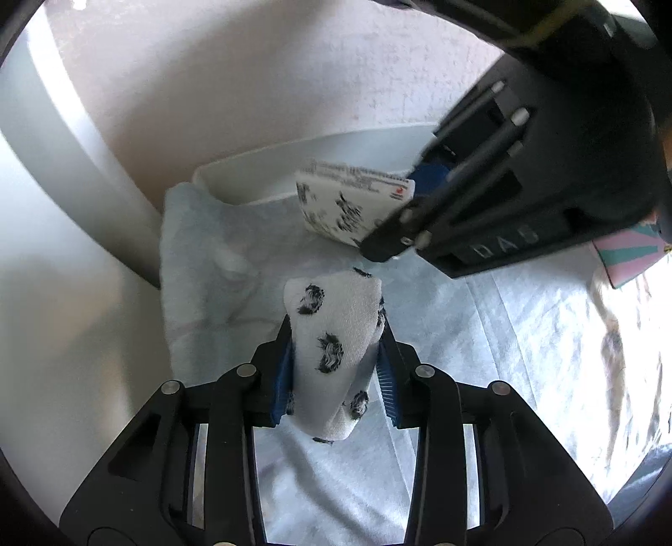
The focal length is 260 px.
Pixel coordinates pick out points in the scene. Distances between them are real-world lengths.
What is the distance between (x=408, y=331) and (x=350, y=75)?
22.5 cm

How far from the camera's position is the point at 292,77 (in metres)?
0.175

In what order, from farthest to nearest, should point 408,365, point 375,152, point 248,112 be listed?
1. point 375,152
2. point 248,112
3. point 408,365

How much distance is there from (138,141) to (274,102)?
0.440ft

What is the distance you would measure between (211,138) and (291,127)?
77 millimetres

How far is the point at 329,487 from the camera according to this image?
0.137 metres

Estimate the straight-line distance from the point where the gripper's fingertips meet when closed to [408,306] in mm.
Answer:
91

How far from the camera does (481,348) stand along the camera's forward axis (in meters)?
0.178

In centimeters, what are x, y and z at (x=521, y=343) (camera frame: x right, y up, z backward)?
(16.2, -6.4, -17.5)

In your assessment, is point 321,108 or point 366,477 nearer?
point 366,477

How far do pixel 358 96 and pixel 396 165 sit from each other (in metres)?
0.100

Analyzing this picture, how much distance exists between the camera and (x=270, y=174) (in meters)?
0.256

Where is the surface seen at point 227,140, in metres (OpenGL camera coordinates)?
(-0.102, 0.123, -0.211)

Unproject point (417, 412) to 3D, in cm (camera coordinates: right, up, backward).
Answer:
(2.4, -4.1, -6.4)

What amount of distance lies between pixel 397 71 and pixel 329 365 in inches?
9.70

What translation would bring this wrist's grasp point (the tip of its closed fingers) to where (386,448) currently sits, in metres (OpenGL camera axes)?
(0.037, -0.093, -0.019)

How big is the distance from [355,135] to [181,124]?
17.2 cm

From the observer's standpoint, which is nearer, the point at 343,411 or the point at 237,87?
the point at 343,411

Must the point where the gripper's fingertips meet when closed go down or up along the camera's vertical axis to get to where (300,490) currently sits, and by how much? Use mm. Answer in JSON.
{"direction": "down", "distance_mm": 126}

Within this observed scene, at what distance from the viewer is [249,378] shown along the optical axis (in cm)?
7.2

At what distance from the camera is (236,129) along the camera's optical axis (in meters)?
0.203

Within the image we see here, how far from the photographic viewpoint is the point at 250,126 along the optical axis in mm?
206

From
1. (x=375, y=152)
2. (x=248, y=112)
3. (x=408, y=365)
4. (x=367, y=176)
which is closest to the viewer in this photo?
(x=408, y=365)

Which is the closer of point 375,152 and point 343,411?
point 343,411

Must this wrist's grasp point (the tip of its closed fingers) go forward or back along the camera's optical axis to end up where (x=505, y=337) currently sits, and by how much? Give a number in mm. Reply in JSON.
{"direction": "forward", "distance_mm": 49}

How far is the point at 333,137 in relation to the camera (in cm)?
23.9

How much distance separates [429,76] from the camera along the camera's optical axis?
7.49 inches
